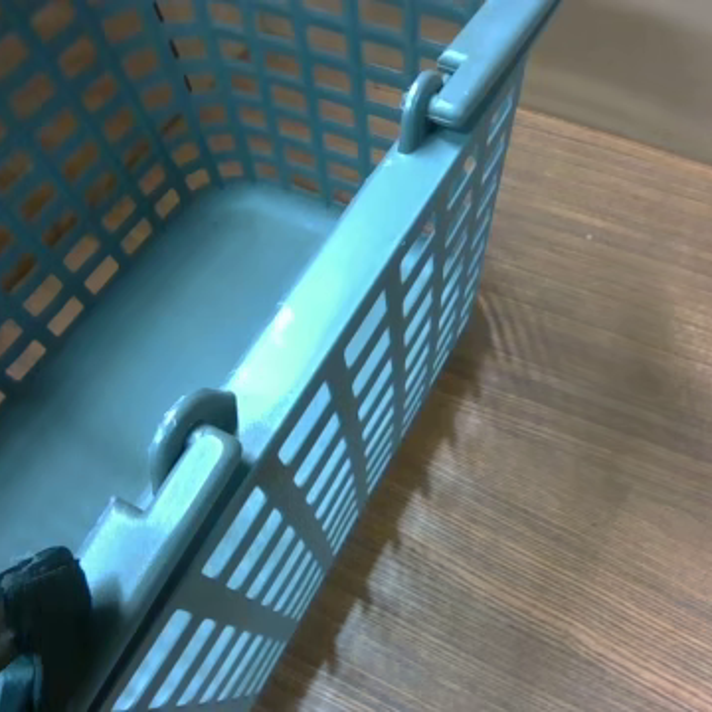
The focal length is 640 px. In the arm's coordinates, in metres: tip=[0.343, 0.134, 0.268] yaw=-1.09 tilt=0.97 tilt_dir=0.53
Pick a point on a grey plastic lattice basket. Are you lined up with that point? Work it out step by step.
Grey plastic lattice basket: at (40, 139)
Spot straight below the gripper: (453, 678)
Error right in the image ≈ -0.221 m
Error up in the image ≈ 0.255 m
Image right, in the arm's axes = (cos(yaw), sin(yaw)) = (cos(-1.09), sin(-1.09)) = (0.462, -0.887)
Image up, in the arm's axes = (-sin(yaw), cos(yaw)) = (0.887, 0.462)
Move = error right * image right + error up * image up = -0.221 * (0.462, -0.887) + 0.255 * (0.887, 0.462) = (0.124, 0.314) m
Goal = tip + move = (0.343, 0.134) + (0.124, 0.314) = (0.467, 0.448) m
Distance to move = sqrt(0.124^2 + 0.314^2) = 0.338 m
Lined up (within 0.02 m)? 0.338 >= 0.02, so no
